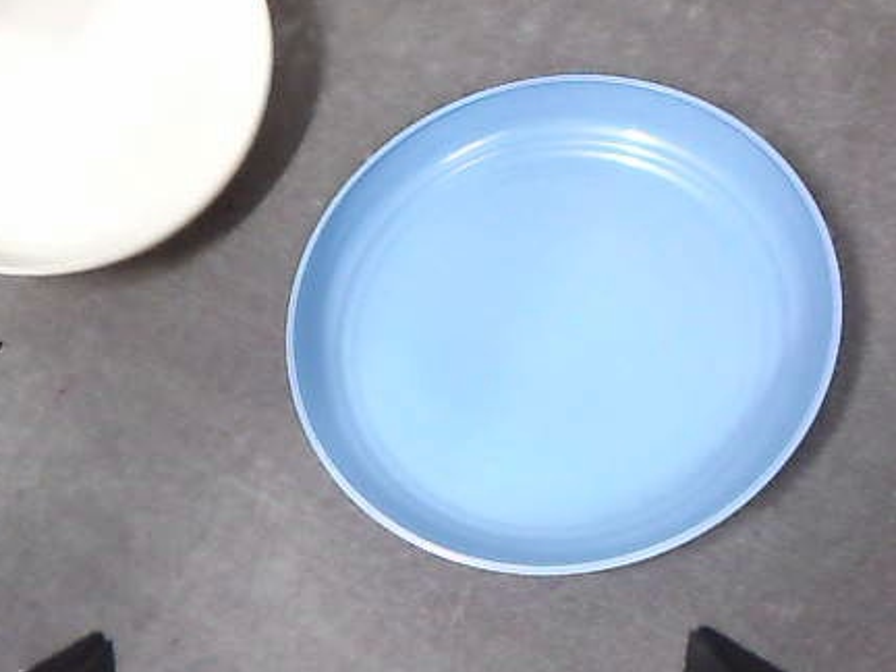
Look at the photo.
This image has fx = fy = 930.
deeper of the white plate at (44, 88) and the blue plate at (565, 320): the white plate
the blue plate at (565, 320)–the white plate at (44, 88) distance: 28 cm
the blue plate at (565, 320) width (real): 20 cm
